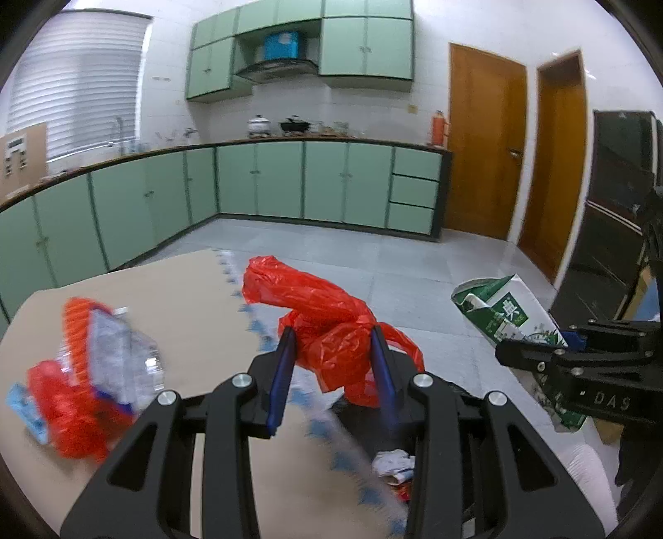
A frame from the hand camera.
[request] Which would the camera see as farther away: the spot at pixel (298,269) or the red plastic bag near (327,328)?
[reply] the spot at pixel (298,269)
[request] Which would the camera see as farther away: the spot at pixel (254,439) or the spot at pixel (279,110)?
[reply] the spot at pixel (279,110)
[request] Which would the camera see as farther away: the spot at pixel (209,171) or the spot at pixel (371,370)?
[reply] the spot at pixel (209,171)
